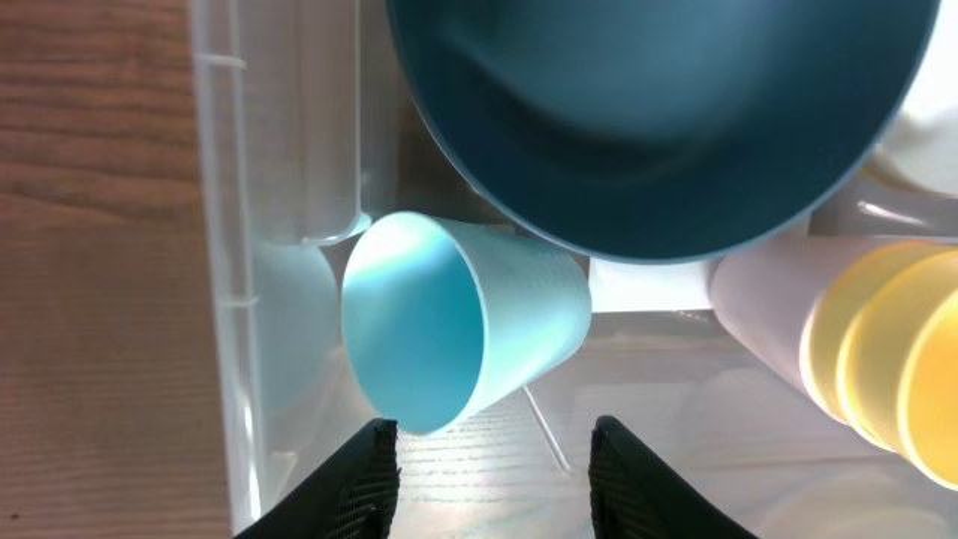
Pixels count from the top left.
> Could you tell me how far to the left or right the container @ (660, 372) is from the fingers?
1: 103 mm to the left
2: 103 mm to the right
2
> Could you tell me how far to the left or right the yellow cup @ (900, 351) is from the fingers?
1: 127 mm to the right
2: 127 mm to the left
1
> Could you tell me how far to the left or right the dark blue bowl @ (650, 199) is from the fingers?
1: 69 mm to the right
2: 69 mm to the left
1
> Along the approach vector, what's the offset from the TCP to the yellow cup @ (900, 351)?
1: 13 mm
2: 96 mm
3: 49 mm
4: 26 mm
3
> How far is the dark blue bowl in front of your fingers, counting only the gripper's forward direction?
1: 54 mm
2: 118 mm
2
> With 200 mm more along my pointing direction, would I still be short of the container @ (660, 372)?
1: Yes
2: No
2
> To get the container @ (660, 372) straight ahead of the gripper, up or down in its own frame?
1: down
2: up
1
